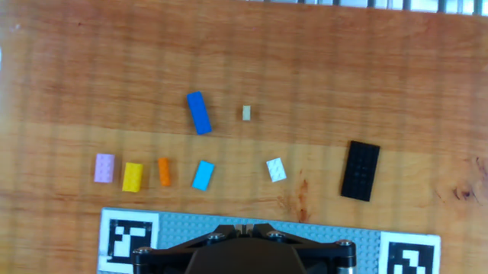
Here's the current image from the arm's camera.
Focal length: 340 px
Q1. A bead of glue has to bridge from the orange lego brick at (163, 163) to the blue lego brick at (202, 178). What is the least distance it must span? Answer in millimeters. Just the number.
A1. 26

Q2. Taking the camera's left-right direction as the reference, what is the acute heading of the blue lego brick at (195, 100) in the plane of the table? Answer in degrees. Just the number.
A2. 74

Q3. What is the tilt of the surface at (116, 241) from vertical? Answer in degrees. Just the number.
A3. 88

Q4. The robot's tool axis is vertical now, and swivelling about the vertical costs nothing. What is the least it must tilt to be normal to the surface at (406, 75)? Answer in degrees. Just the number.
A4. 0

